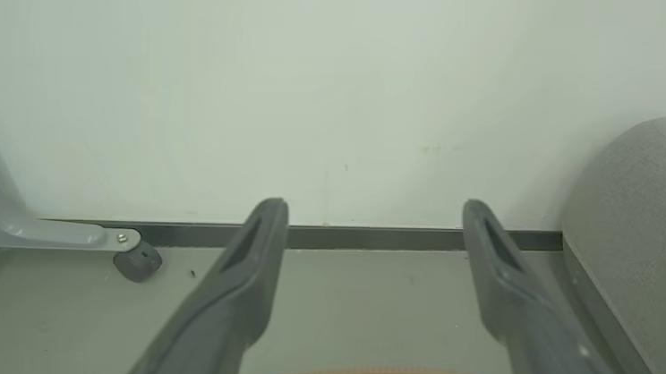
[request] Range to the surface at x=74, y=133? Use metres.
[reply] The surface at x=74, y=133 is at a depth of 0.627 m.
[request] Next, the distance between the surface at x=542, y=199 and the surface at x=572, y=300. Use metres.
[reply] The distance separating the surface at x=542, y=199 and the surface at x=572, y=300 is roughly 0.175 m.
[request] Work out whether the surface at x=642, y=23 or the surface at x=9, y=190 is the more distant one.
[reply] Of the surface at x=642, y=23 and the surface at x=9, y=190, the one with the larger depth is the surface at x=9, y=190.
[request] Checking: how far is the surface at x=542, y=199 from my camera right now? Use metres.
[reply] From the lens, the surface at x=542, y=199 is about 0.731 m away.
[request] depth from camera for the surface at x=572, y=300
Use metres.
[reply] The surface at x=572, y=300 has a depth from the camera of 0.682 m.
